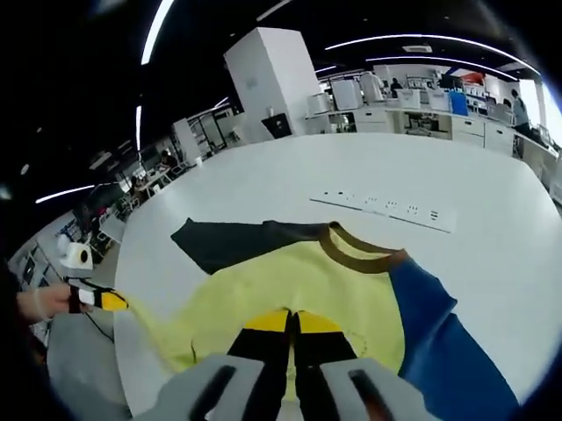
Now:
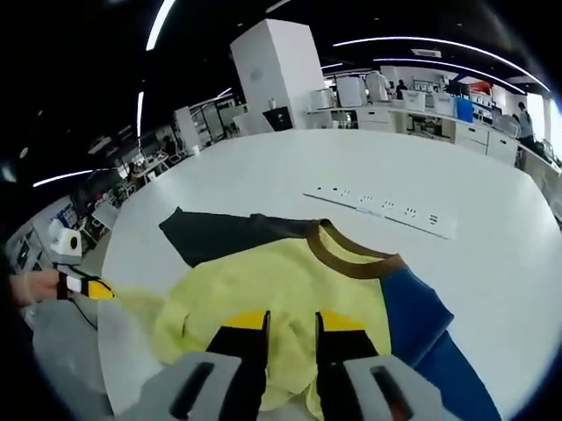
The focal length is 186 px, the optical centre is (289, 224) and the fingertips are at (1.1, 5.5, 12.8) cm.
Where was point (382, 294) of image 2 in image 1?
[392, 285]
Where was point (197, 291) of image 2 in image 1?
[215, 297]
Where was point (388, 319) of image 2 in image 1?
[399, 308]
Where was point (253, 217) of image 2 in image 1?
[265, 223]
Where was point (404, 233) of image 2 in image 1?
[408, 230]
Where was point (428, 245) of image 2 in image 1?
[431, 239]
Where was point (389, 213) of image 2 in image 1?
[393, 212]
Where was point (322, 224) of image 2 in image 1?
[332, 226]
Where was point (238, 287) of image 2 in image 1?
[256, 290]
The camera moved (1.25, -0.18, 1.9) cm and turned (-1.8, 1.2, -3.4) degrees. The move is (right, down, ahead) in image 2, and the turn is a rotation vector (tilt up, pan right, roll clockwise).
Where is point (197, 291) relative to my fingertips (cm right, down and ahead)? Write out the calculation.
Match in image 1: (215, 297)
Lens distortion: too large to triangulate
Depth: about 23.1 cm
Right of the camera: about -13.3 cm
Down from the camera: about 9.7 cm
Offset = (right, down, depth) - fingertips = (-13.3, 9.7, 23.1) - (1.1, 5.5, 12.8) = (-14.4, 4.2, 10.3) cm
Would closing now pinch that exact spot? no
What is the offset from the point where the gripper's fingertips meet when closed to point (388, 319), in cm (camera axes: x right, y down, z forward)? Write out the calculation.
Match in image 1: (399, 308)
Lens distortion: large, but it has little effect on this depth
Without the rotation = (399, 308) rotated by (1.8, -1.2, 3.4) degrees = (387, 306)
Disparity in y = 306 - 319 = -13 px
Pixels from centre = 306 - 224 = 82 px
Depth = (focal length * move down - pixels from centre * move ahead) / disparity = (186 * (-0.18) - 82 * 1.9) / (-13) = (-33.48 - 155.8) / (-13) = -189.28 / (-13) = 14.6 cm
Right of the camera: about 9.7 cm
Down from the camera: about 9.4 cm
Offset = (right, down, depth) - fingertips = (9.7, 9.4, 14.6) - (1.1, 5.5, 12.8) = (8.6, 3.9, 1.8) cm
Would closing now pinch that exact spot? no
